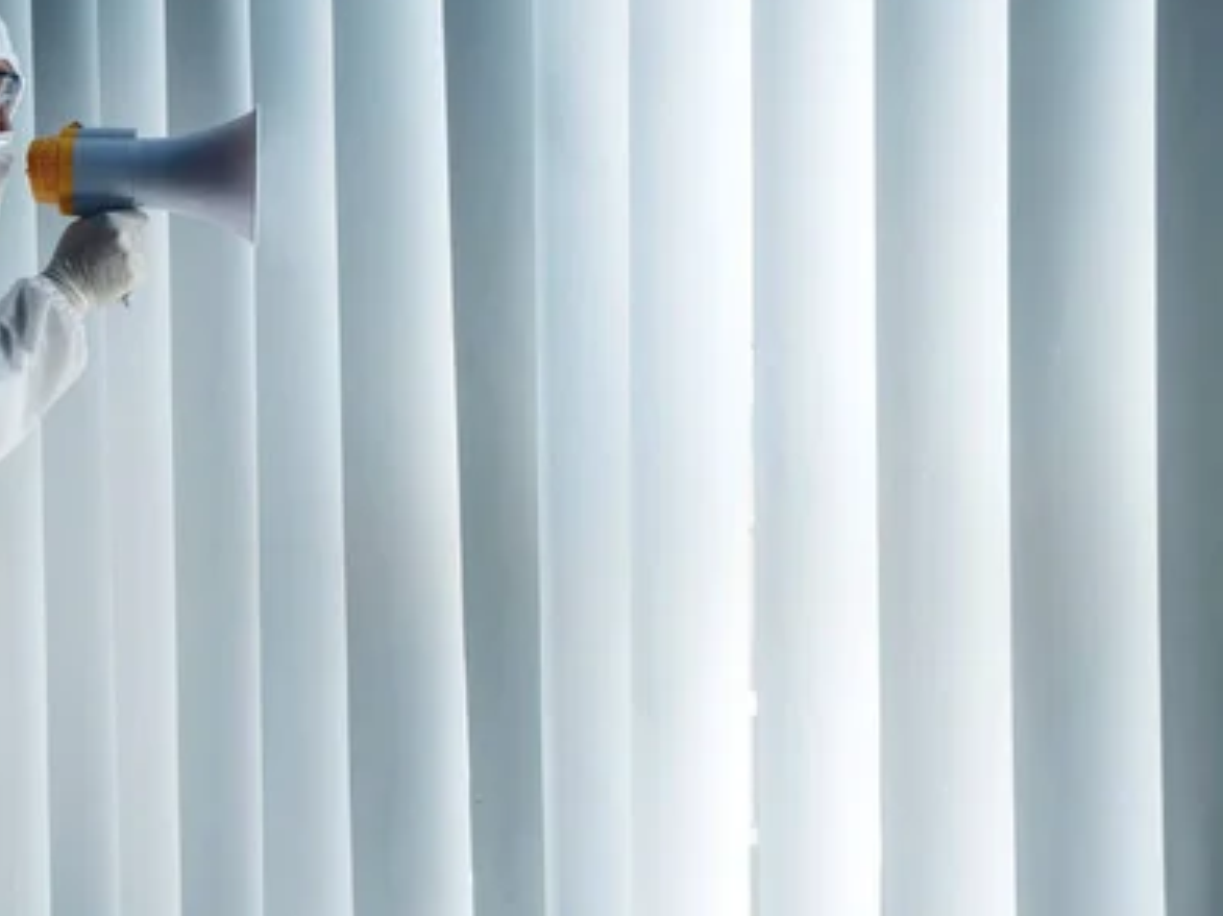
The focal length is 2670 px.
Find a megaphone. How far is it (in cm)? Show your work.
Location: (154, 173)
Endpoints: (26, 167), (258, 176)
Size in pixels = sqrt((258 - 26)**2 + (176 - 167)**2) = 232 px
Actual size ~ 25.4 cm
Depth = focal length * actual size / size in pixels = 2670 * 25.4 / 232 = 292.3 cm
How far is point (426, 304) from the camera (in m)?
2.929
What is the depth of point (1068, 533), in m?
2.545
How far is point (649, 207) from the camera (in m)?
2.767
